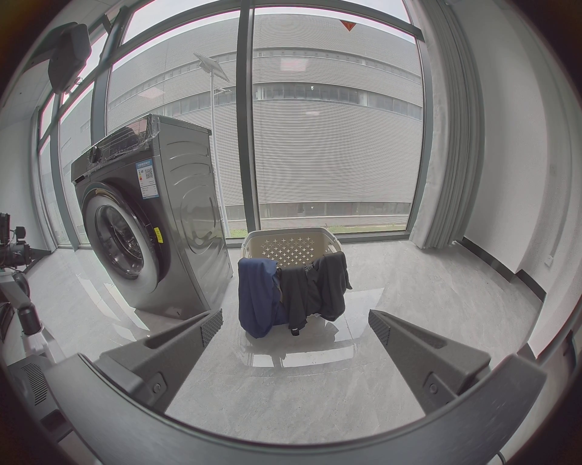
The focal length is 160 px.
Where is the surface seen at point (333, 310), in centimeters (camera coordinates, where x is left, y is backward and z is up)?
(-15.8, -54.1, -29.0)

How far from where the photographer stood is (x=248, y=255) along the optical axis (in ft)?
2.179

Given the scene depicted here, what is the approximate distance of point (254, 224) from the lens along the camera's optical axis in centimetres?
109.7

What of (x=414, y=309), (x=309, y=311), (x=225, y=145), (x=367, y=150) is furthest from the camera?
(x=367, y=150)

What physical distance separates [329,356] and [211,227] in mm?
746

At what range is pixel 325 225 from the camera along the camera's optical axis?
1.322 m

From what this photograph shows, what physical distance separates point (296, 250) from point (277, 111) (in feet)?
3.075

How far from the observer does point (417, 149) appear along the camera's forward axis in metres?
1.052

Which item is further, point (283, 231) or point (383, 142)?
point (383, 142)

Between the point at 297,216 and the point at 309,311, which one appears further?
the point at 297,216

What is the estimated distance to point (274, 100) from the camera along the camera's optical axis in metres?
0.875

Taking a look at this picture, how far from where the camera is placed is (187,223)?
0.495m

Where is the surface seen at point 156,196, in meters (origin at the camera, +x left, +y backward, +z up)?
(0.382, -0.358, 0.102)

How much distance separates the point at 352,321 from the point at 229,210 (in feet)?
3.607

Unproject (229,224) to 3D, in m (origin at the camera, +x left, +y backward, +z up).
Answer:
(0.499, -1.228, 0.063)

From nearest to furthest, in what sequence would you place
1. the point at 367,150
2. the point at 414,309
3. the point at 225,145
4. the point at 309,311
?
1. the point at 309,311
2. the point at 414,309
3. the point at 225,145
4. the point at 367,150

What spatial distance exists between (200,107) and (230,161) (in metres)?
0.461

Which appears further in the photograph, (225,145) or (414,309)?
(225,145)

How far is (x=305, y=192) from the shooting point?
118.5 cm

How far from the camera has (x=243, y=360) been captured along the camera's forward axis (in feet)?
1.613

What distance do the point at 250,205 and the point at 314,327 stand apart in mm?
816

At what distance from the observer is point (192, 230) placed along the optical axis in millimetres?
529

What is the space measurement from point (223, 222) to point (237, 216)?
0.442 feet
